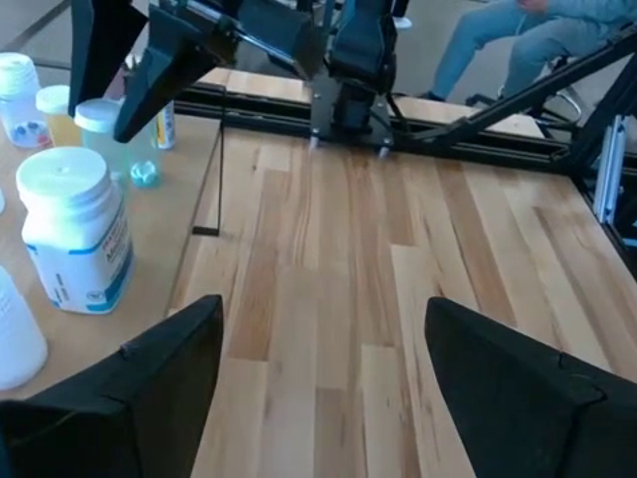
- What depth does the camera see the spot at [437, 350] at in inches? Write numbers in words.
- four inches
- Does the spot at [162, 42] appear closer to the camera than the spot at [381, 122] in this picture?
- yes
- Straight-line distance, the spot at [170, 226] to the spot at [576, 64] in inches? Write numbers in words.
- twenty-three inches
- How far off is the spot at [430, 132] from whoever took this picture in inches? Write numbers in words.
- twenty-six inches
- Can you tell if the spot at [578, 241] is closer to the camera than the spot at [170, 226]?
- no
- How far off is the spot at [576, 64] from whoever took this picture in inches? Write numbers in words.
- twenty-three inches
